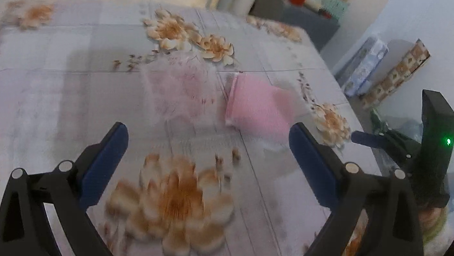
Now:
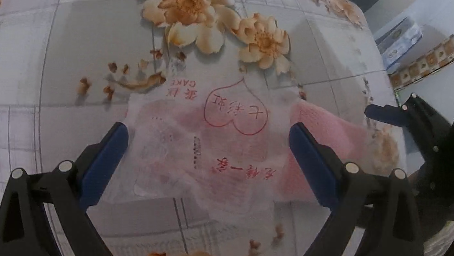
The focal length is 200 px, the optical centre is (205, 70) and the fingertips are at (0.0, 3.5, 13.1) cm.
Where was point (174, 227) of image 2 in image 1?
[164, 137]
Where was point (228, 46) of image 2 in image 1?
[194, 50]
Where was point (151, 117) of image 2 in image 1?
[153, 77]
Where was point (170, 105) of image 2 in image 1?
[161, 70]
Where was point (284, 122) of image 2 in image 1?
[227, 85]
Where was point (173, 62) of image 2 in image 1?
[164, 55]
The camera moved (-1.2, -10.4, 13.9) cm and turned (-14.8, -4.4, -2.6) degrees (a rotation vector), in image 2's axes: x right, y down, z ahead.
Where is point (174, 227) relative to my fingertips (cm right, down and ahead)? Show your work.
In image 1: (164, 137)
Lens distortion: too large to triangulate
Depth by eye ≈ 12.1 cm
Right of the camera ≈ -2.5 cm
Down from the camera ≈ 12.3 cm
Offset = (right, down, depth) - fingertips = (-2.5, 12.3, 12.1) - (0.0, 3.5, 13.1) = (-2.5, 8.8, -1.0) cm
Between the fingers? no
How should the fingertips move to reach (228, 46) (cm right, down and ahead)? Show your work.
In image 1: (194, 50)
Lens distortion: small
With the camera's turn undone = (194, 50) rotated by (14.8, 4.4, 2.6) degrees = (211, -5)
Disparity in y = -5 - 46 = -51 px
Pixels from centre = -5 - 70 = -75 px
Depth = (focal length * move down - pixels from centre * move ahead) / disparity = (200 * (-10.4) - (-75) * 13.9) / (-51) = (-2080 - (-1042.5)) / (-51) = -1037.5 / (-51) = 20.3 cm
Right of the camera = (x - centre x) * depth / focal length = (228 - 205) * 20.3 / 200 = 2.3 cm
Down from the camera = (y - centre y) * depth / focal length = (46 - 70) * 20.3 / 200 = -2.4 cm
Offset = (right, down, depth) - fingertips = (2.3, -2.4, 20.3) - (0.0, 3.5, 13.1) = (2.3, -5.9, 7.2) cm
Between the fingers? no
